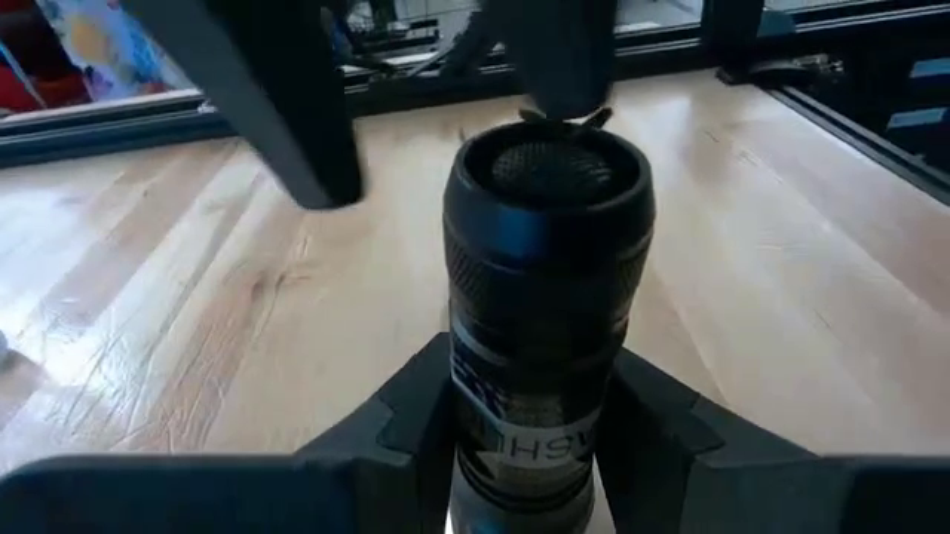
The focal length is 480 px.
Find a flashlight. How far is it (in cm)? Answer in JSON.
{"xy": [542, 297], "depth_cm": 6.5}
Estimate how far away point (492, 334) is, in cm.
7.1
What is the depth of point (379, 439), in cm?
6.0
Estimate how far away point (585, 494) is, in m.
0.10
